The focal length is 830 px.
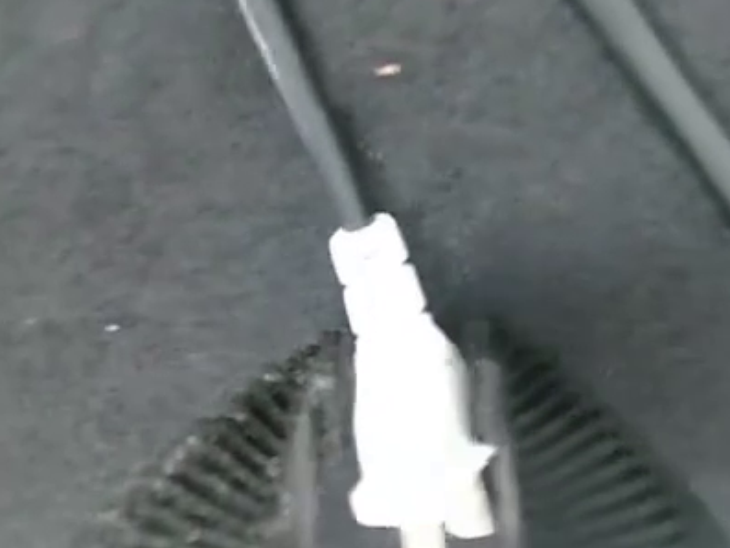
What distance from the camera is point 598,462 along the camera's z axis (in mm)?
96

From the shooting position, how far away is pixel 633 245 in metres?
0.109

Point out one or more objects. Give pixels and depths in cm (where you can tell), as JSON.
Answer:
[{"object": "black counter", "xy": [24, 181], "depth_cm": 11.2}, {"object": "slim white plug", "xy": [403, 433], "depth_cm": 11.1}, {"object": "loose black cable", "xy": [648, 70]}]

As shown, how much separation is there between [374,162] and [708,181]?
0.141 ft

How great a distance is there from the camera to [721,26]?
94 mm

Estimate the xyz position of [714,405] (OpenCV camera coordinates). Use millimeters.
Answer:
(51, 19, 119)

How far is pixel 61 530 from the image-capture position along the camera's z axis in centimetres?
14.1

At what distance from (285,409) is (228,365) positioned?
0.71 inches

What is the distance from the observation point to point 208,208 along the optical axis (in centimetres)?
11.2

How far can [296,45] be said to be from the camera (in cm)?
10.0

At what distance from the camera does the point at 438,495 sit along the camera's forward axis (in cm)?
11.0

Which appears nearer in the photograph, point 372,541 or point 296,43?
point 296,43

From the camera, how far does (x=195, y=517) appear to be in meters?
0.093

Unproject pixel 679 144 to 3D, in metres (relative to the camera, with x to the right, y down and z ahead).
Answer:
(0.039, -0.016, 0.101)

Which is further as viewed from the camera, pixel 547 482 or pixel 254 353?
pixel 254 353

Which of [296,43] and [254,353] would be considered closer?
[296,43]

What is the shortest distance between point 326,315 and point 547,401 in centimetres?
3.3

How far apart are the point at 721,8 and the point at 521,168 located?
0.030 m
